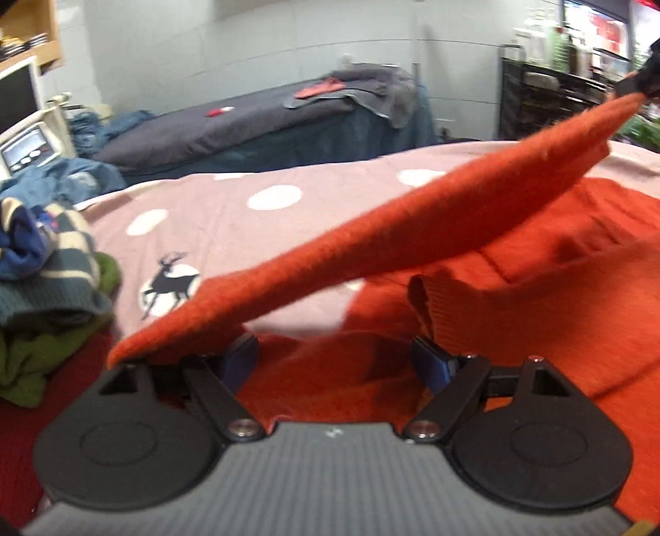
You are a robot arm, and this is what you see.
Depth-wise, which is further back, the surface at [526, 103] or the surface at [201, 51]?
surface at [201, 51]
Is the distance from the camera to the surface at [292, 115] greater than the distance to the surface at [169, 45]? Answer yes or no.
No.
Now find how far the surface at [90, 217] is from the surface at [526, 103]. [cm] Leave out the unit.
122.7
Is the surface at [264, 137] less than 40 cm from the camera? Answer yes or no.
No.
please estimate depth for the surface at [90, 217]
[cm] Leave out the unit.
40.8
How far back from the lens is the surface at [364, 121], in cm? Leave out the unit.
75.9
